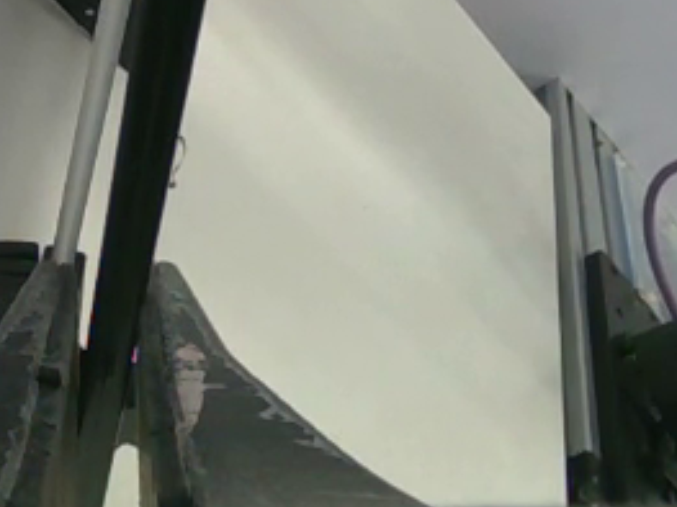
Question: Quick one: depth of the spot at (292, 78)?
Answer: 19.1 inches.

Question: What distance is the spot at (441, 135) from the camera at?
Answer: 23.7 inches.

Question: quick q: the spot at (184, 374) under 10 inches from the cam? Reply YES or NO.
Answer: YES.

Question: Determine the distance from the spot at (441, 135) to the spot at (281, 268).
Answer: 8.8 inches.

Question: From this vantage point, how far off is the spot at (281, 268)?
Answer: 15.8 inches.

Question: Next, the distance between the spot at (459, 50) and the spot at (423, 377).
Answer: 12.1 inches.

